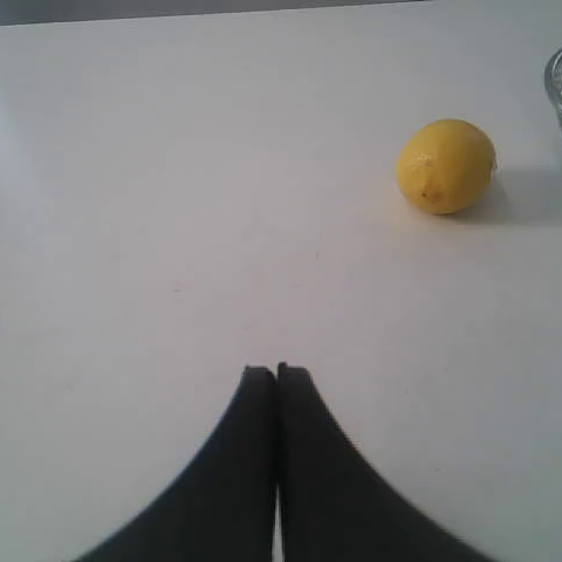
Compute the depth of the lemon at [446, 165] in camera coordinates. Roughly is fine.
0.34 metres.
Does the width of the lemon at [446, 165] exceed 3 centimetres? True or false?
True.
